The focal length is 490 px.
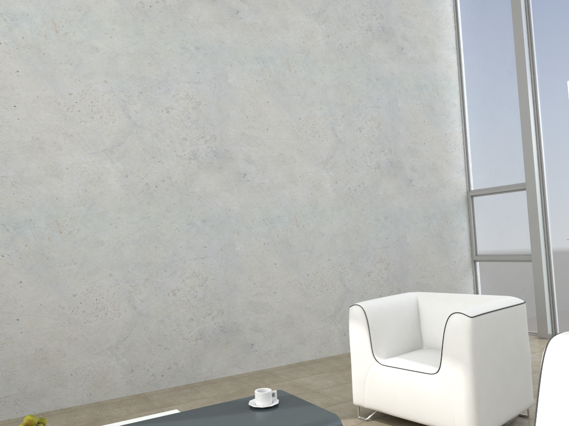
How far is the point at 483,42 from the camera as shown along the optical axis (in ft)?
18.8

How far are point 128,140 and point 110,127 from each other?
0.16 metres

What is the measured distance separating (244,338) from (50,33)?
2.85m

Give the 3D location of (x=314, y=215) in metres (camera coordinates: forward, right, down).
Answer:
(4.74, 0.29, 0.02)

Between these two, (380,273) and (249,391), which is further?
(380,273)

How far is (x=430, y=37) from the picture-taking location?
5.80 metres

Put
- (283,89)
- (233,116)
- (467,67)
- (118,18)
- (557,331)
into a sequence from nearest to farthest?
1. (118,18)
2. (233,116)
3. (283,89)
4. (557,331)
5. (467,67)

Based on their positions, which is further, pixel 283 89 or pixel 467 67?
pixel 467 67

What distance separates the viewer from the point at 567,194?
493 cm

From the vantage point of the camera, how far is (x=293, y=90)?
473cm

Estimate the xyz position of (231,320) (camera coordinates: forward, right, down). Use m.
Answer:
(4.21, -0.45, 0.92)

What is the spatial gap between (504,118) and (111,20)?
13.7 ft

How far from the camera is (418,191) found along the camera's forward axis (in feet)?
18.0

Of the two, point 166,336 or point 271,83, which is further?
point 271,83

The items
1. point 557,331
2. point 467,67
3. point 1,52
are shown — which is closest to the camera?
point 1,52

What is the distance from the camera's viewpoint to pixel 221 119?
4314mm

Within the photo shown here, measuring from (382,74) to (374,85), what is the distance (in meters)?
0.17

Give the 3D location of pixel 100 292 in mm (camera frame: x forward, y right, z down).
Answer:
(3687, -1374, 597)

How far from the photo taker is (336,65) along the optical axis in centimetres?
503

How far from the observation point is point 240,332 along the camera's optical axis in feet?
13.9

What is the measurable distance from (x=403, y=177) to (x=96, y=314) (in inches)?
134

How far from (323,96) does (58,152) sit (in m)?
2.53

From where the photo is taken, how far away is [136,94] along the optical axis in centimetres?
395
